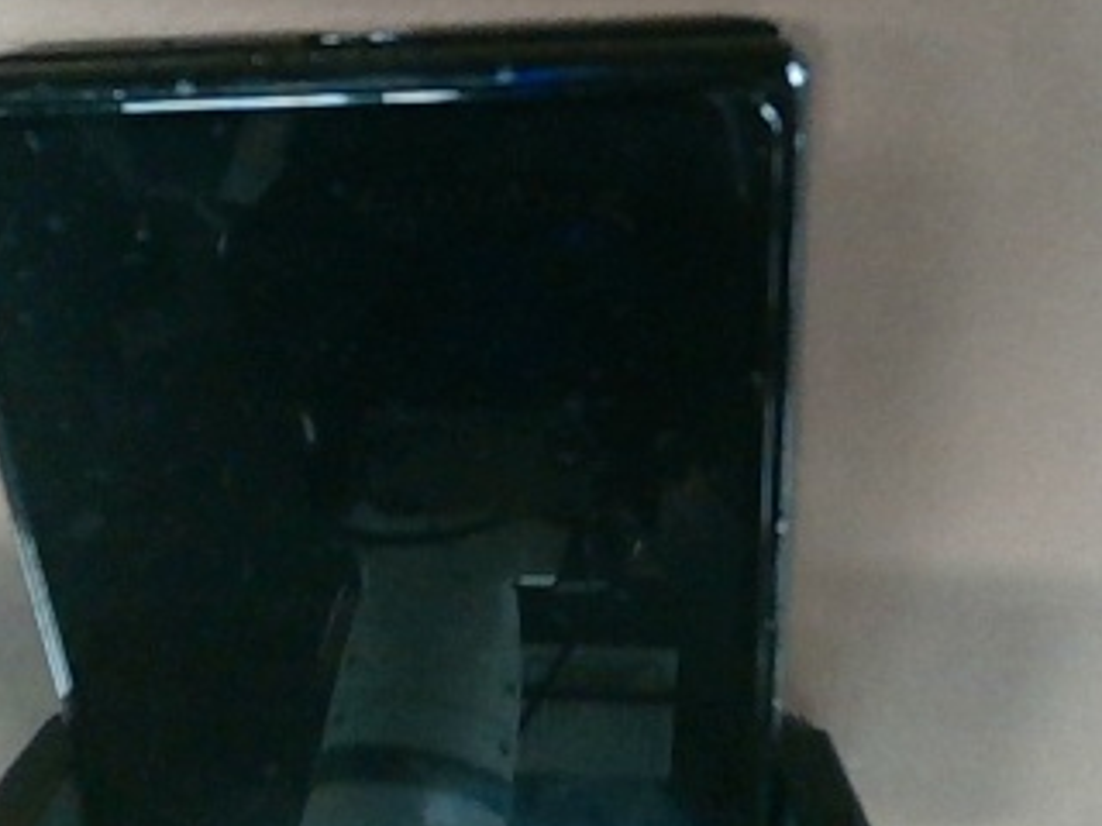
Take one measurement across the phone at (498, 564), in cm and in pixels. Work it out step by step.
True size ≈ 6.8 cm
Edges: (29, 564), (780, 564)
Size in pixels = 780 − 29 = 751 px
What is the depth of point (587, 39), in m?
0.101
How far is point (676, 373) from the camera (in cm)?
11.0
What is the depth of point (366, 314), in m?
0.109
